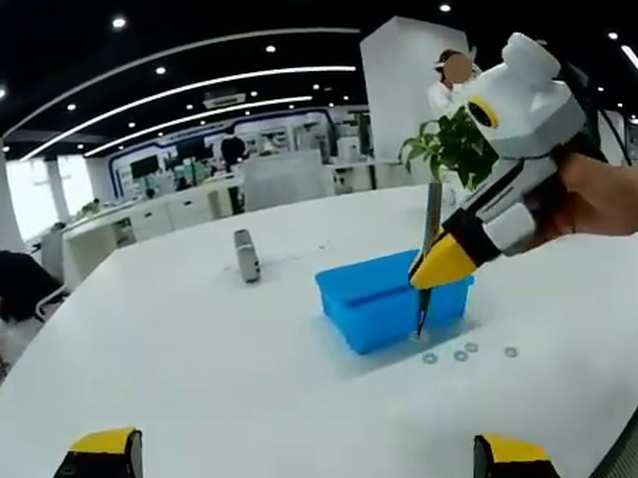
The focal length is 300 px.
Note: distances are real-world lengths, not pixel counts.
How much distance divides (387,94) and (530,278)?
11.527 ft

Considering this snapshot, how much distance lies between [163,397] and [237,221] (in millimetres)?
797

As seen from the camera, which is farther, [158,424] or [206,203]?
[206,203]

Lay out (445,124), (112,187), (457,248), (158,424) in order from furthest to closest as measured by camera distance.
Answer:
(112,187) > (445,124) > (158,424) > (457,248)

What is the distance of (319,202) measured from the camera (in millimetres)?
1151

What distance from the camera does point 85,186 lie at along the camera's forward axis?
445.9 centimetres

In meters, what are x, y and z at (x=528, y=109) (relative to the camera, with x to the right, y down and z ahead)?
(0.123, -0.084, 0.135)

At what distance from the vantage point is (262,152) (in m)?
5.21

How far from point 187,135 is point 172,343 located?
5.60 m

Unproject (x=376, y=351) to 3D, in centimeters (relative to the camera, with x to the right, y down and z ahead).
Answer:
(6.3, 11.9, 30.2)

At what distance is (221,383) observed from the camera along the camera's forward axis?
10.87 inches

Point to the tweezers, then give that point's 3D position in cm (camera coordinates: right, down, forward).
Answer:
[433,217], at (8.0, -1.7, 20.1)

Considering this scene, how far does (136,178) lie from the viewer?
4.28 m

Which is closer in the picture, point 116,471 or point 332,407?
point 116,471

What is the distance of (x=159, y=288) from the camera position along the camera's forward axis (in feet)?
1.80

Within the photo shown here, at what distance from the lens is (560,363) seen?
0.733 feet

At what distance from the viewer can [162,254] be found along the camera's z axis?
2.571ft

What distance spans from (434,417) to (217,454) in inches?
7.39
